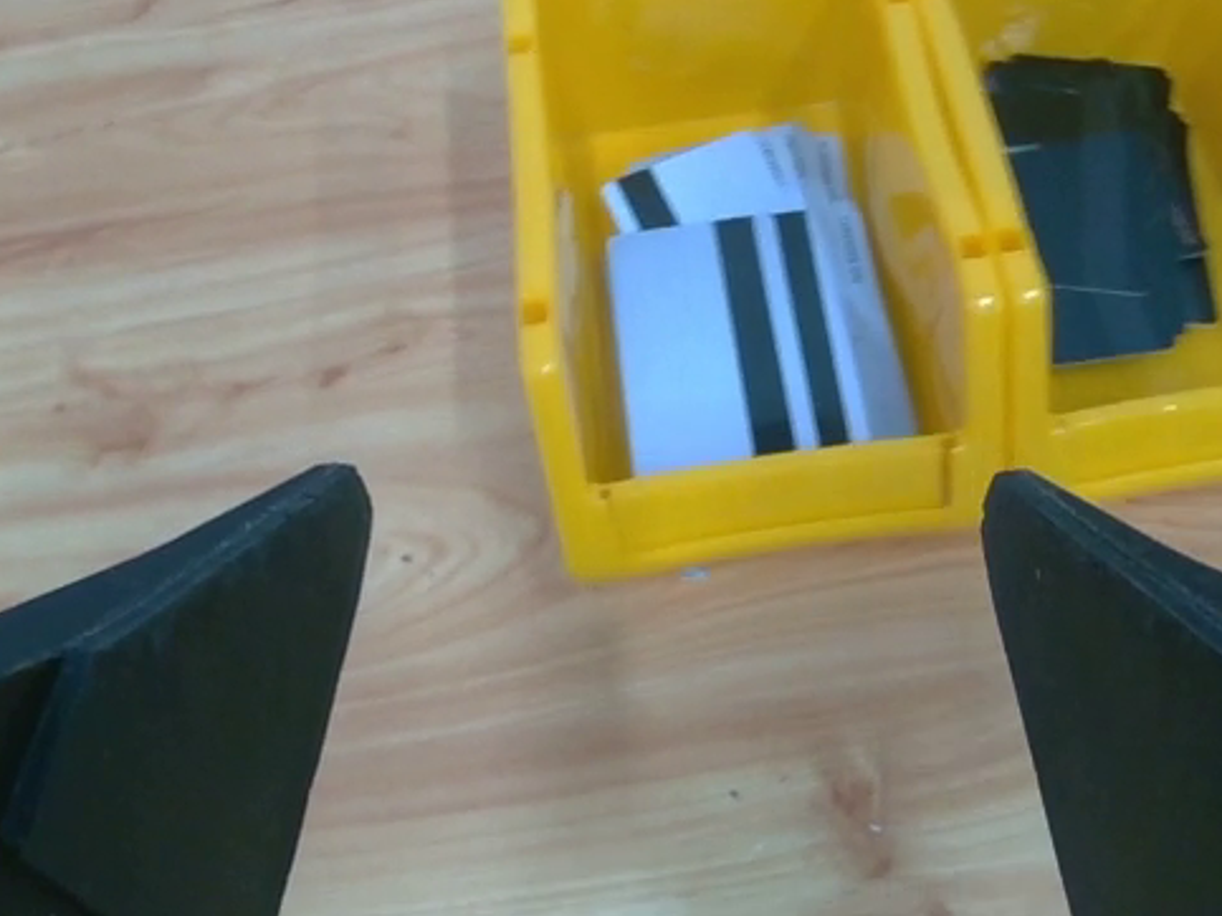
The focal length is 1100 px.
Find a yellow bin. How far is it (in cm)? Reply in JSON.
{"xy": [691, 41], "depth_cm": 36.0}
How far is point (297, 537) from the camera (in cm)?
12.8
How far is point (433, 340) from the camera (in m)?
0.36
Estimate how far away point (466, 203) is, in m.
0.39
